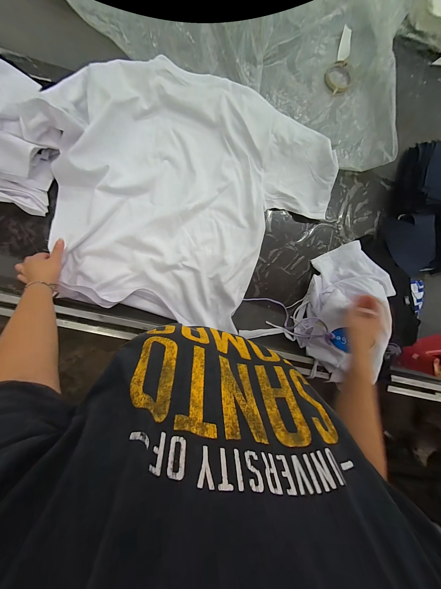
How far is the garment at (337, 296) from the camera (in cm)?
55.0
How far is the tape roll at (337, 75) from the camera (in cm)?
59.0
